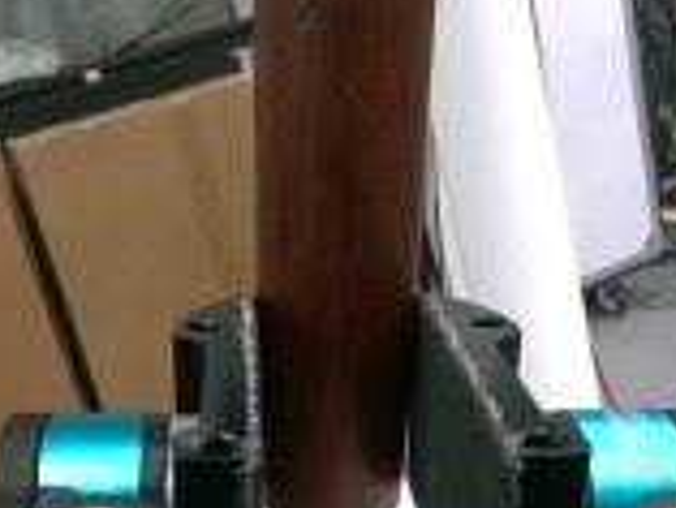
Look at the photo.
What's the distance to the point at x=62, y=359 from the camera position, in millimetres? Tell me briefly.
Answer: The camera is separated from the point at x=62, y=359 by 2060 millimetres.
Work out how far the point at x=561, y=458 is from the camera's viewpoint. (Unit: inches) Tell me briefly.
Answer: The range from the camera to the point at x=561, y=458 is 2.9 inches.
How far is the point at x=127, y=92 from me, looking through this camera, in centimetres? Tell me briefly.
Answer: The point at x=127, y=92 lies at roughly 221.1 centimetres from the camera.
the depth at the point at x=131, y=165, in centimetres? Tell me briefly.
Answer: From where the picture was taken, the point at x=131, y=165 is about 205.6 centimetres away.
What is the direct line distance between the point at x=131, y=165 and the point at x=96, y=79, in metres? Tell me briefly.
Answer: Between the point at x=131, y=165 and the point at x=96, y=79, the distance is 0.757 metres.
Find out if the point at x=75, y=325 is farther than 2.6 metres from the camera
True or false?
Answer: False
